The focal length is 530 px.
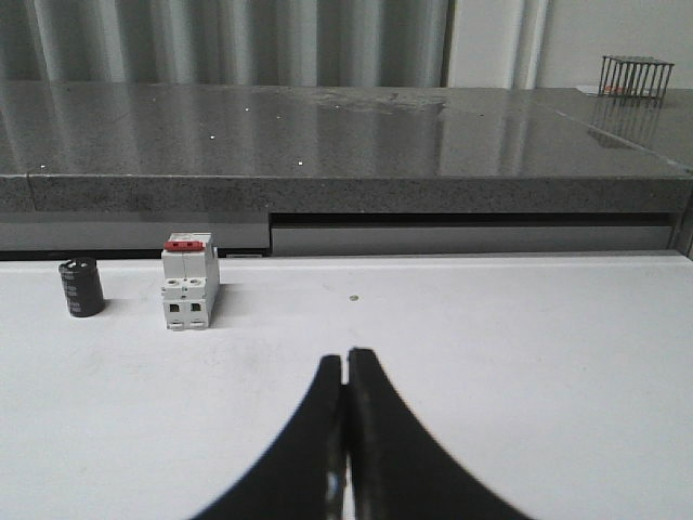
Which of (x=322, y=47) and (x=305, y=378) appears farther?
(x=322, y=47)

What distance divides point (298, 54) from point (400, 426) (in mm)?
1054

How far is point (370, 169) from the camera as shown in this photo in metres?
0.567

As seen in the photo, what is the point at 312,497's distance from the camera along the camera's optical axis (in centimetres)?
6.5

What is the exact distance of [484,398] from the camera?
1.282 ft

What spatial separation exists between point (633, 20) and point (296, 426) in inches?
50.23

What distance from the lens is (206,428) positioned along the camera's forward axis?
35.8 centimetres

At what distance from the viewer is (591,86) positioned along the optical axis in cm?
113.8

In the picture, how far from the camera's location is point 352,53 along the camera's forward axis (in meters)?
1.068

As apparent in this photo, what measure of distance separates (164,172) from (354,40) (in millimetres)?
644

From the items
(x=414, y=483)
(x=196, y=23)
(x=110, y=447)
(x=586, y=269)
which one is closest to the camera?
(x=414, y=483)

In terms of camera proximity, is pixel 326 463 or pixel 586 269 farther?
pixel 586 269

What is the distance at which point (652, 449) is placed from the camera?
351mm

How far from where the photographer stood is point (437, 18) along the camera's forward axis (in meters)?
1.045

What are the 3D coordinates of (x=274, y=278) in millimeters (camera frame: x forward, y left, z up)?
(546, 70, -32)

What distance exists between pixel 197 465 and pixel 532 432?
219 millimetres

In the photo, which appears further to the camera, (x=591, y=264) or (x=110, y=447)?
(x=591, y=264)

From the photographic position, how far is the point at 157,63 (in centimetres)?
106.2

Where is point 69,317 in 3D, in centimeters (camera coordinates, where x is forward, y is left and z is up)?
(47.4, 24.1, -6.2)

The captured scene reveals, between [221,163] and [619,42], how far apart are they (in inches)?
37.21

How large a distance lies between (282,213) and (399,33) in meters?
0.636

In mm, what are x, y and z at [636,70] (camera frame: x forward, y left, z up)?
(1049, -572, 344)

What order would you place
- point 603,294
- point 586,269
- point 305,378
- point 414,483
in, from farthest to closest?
point 586,269 > point 603,294 > point 305,378 > point 414,483
